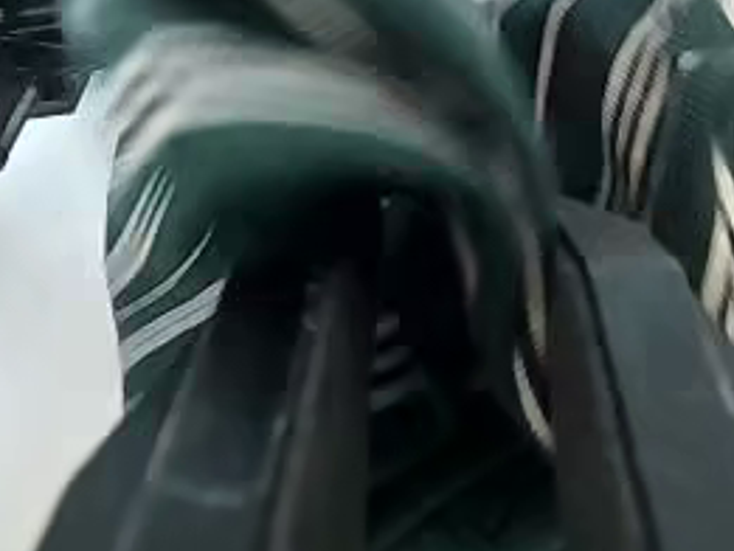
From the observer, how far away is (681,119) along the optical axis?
0.11 m

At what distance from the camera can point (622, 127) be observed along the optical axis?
11.2cm

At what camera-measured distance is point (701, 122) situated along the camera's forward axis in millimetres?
110

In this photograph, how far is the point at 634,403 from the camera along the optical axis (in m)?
0.06

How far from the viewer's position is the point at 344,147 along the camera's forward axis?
3.07 inches

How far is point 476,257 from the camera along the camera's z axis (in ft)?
0.27

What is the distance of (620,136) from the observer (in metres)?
0.11

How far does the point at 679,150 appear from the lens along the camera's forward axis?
4.34 inches
